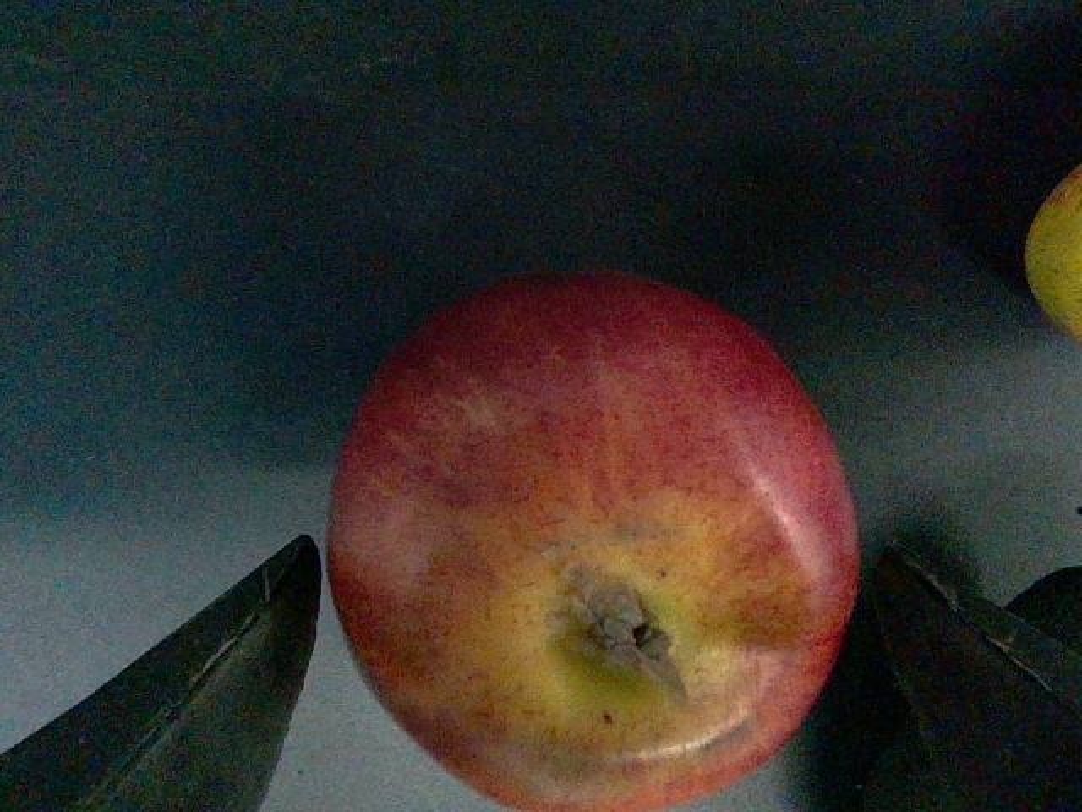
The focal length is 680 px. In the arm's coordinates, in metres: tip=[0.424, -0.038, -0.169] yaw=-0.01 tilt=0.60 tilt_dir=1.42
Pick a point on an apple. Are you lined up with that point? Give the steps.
Apple: pixel (590, 543)
Going straight down, the gripper lands at: (594, 565)
Error right in the image ≈ -0.006 m
Error up in the image ≈ 0.007 m
Image right, in the arm's axes = (cos(yaw), sin(yaw)) = (cos(-0.01), sin(-0.01)) = (1.000, -0.010)
Image up, in the arm's axes = (-sin(yaw), cos(yaw)) = (0.010, 1.000)
Move = error right × image right + error up × image up = -0.006 × (1.000, -0.010) + 0.007 × (0.010, 1.000) = (-0.006, 0.007) m
Target = tip + move = (0.424, -0.038) + (-0.006, 0.007) = (0.418, -0.031) m
Length of the move = √((-0.006)² + 0.007²) = 0.009 m
Lined up (within 0.02 m)? 0.009 < 0.02, so yes
